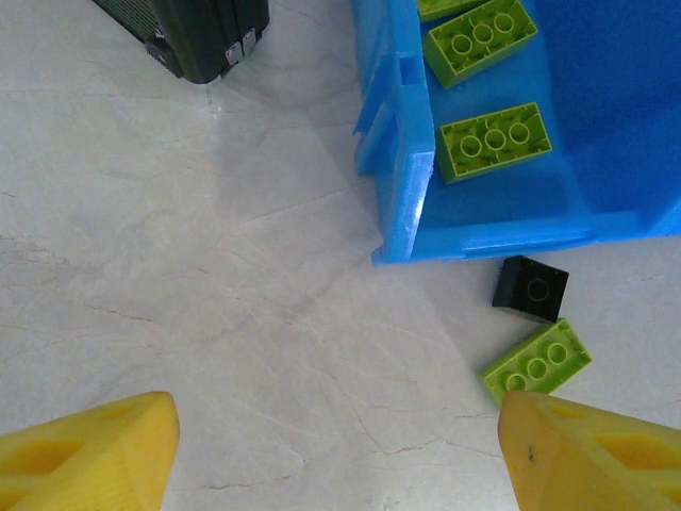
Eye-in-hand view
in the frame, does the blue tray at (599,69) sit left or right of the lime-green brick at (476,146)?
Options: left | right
right
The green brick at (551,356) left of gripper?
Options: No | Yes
No
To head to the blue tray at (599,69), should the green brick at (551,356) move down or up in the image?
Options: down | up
up
